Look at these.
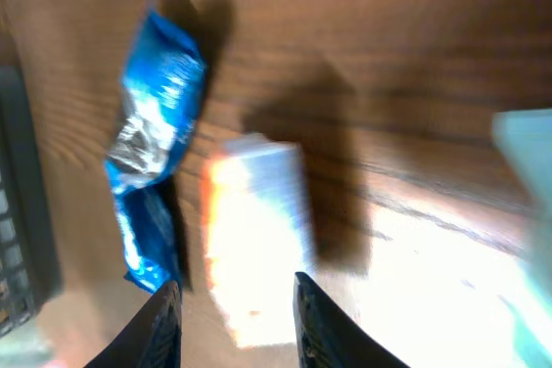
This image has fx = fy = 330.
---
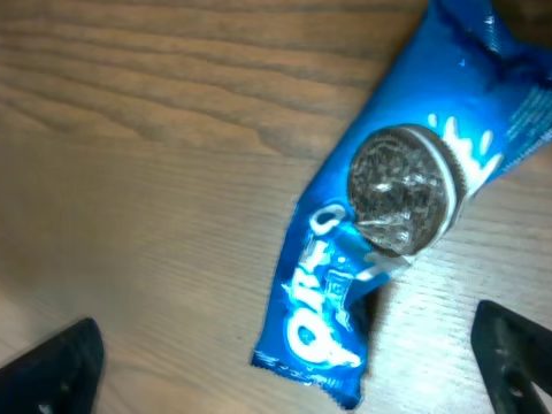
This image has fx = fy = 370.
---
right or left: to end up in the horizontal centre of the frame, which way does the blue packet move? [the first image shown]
Right.
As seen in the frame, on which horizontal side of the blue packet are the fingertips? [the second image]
Left.
